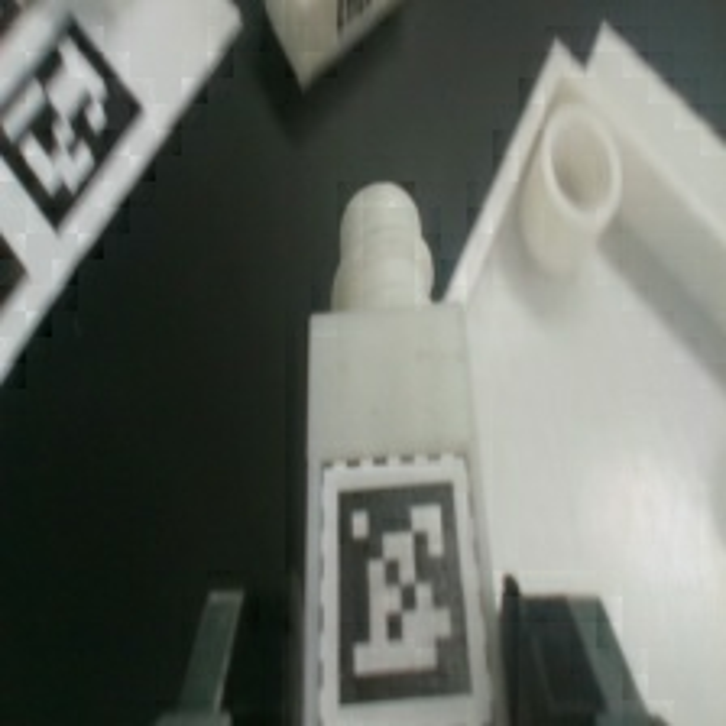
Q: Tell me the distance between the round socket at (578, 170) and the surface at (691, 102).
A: roughly 77 mm
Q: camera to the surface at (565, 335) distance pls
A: roughly 219 mm
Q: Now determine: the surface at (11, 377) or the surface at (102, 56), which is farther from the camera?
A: the surface at (102, 56)
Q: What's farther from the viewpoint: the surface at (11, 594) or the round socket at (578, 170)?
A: the round socket at (578, 170)
